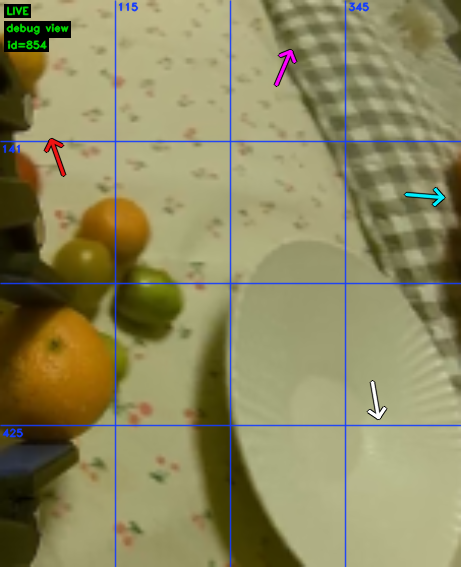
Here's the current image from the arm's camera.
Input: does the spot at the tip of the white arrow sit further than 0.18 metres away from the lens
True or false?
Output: true
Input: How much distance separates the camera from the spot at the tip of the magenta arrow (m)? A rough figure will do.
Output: 0.52 metres
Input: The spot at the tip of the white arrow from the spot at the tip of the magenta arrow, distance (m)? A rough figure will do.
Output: 0.36 metres
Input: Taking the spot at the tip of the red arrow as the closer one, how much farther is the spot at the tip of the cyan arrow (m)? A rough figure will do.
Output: 0.18 metres
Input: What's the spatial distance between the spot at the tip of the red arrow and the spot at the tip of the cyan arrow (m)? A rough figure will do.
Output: 0.34 metres
